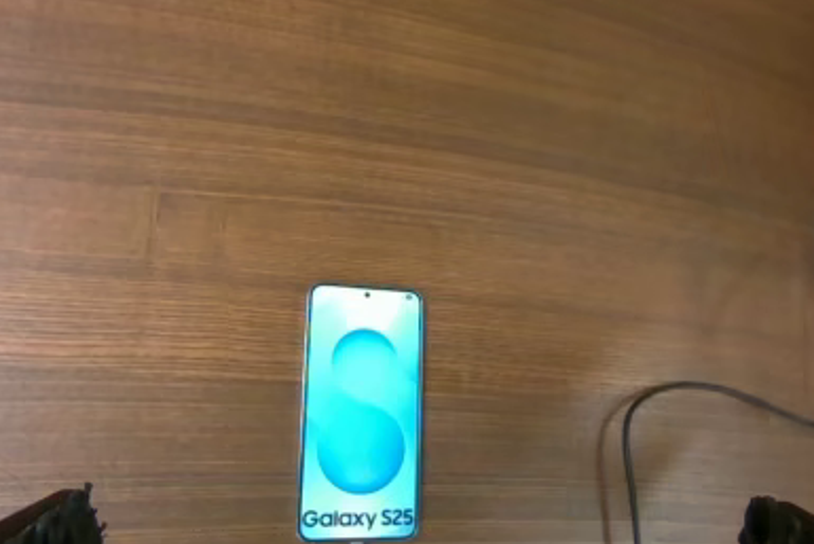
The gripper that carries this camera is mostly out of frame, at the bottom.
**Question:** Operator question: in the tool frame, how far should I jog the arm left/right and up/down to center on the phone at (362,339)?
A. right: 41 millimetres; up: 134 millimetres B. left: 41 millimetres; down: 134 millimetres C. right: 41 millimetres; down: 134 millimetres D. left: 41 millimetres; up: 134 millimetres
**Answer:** B

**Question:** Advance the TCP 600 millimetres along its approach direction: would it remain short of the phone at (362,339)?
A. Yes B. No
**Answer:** B

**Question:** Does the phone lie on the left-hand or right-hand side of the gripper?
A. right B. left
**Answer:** B

